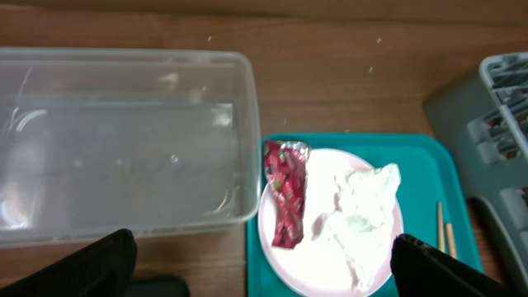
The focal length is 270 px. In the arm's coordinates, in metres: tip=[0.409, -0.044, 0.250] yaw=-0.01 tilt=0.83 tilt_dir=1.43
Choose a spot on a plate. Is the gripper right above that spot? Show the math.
Plate: pixel (312, 269)
Where the gripper would land: (235, 248)
Offset right in the picture ≈ 0.094 m
Offset up in the picture ≈ -0.024 m
Picture right, in the arm's axes = (cos(yaw), sin(yaw)) = (cos(-0.01), sin(-0.01)) = (1.000, -0.010)
Picture up, in the arm's axes = (-sin(yaw), cos(yaw)) = (0.010, 1.000)
Move = offset right · picture right + offset up · picture up = 0.094 · (1.000, -0.010) + (-0.024) · (0.010, 1.000) = (0.094, -0.025) m
Target = tip + move = (0.409, -0.044) + (0.094, -0.025) = (0.503, -0.069) m
Distance to move = √(0.094² + (-0.025)²) = 0.097 m
Lined up (within 0.02 m)? 0.097 ≥ 0.02, so no
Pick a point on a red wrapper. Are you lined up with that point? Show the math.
Red wrapper: pixel (286, 153)
Where the gripper would land: (235, 248)
Offset right in the picture ≈ 0.053 m
Offset up in the picture ≈ 0.104 m
Picture right, in the arm's axes = (cos(yaw), sin(yaw)) = (cos(-0.01), sin(-0.01)) = (1.000, -0.010)
Picture up, in the arm's axes = (-sin(yaw), cos(yaw)) = (0.010, 1.000)
Move = offset right · picture right + offset up · picture up = 0.053 · (1.000, -0.010) + 0.104 · (0.010, 1.000) = (0.054, 0.103) m
Target = tip + move = (0.409, -0.044) + (0.054, 0.103) = (0.463, 0.059) m
Distance to move = √(0.054² + 0.103²) = 0.116 m
Lined up (within 0.02 m)? 0.116 ≥ 0.02, so no
